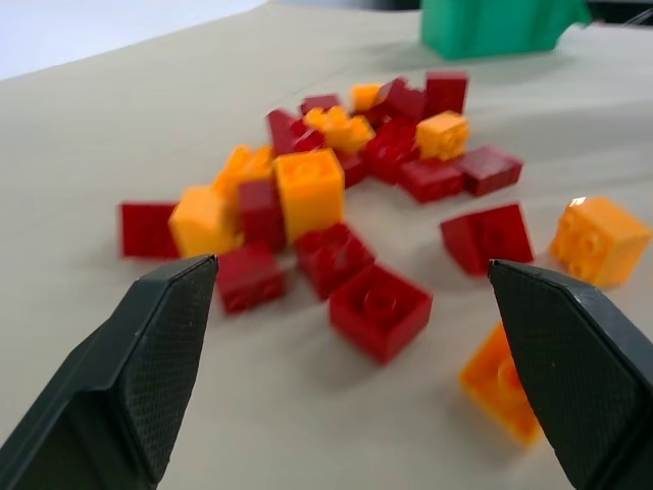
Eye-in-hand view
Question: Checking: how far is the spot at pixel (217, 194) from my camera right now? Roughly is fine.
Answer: 211 mm

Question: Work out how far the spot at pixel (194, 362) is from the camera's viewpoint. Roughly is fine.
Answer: 85 mm

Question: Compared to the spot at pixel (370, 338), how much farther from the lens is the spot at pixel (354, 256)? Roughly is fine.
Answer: 31 mm

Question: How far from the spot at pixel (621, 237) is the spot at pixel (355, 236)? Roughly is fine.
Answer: 111 mm

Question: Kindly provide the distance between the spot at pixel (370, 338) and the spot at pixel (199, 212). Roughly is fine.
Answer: 105 mm

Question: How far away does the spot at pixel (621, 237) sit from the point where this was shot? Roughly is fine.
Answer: 163 mm

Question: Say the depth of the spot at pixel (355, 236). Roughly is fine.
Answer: 188 mm

